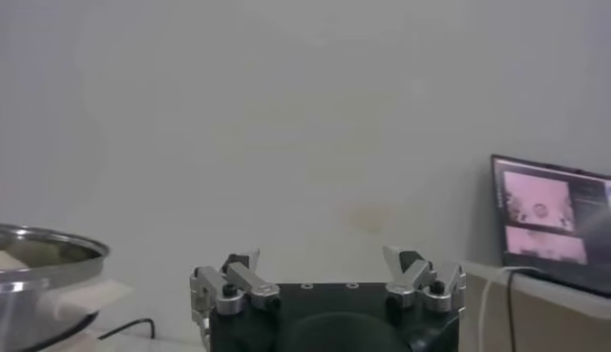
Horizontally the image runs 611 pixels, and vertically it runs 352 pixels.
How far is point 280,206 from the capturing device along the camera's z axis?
2.295 ft

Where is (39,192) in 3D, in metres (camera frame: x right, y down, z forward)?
(-0.560, 0.023, 0.649)

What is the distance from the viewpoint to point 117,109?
672 mm

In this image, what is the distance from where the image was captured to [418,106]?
79.2 cm

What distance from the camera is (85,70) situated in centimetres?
67.0

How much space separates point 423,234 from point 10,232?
769 millimetres

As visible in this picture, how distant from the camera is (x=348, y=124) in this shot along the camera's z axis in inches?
29.57

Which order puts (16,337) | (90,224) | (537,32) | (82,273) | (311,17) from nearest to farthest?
(16,337), (82,273), (90,224), (311,17), (537,32)

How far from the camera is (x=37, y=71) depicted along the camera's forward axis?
0.661 meters

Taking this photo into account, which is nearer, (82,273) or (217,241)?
(82,273)

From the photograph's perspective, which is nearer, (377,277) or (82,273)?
(82,273)

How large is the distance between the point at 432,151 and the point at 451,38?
31.5 cm

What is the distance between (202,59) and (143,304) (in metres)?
0.540

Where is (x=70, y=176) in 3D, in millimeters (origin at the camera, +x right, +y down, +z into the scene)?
(-501, -11, 655)

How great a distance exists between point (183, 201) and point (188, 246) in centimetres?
9.6

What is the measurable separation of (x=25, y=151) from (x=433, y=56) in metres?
0.971

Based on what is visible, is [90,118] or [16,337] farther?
[90,118]

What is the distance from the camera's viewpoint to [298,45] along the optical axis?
2.451 feet

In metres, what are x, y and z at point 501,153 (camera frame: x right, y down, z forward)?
(0.514, -0.075, 0.827)

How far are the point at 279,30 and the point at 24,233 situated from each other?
0.625 m

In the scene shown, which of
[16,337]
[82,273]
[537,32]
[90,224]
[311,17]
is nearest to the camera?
[16,337]

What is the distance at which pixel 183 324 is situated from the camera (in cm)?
65.5

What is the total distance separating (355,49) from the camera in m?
0.778
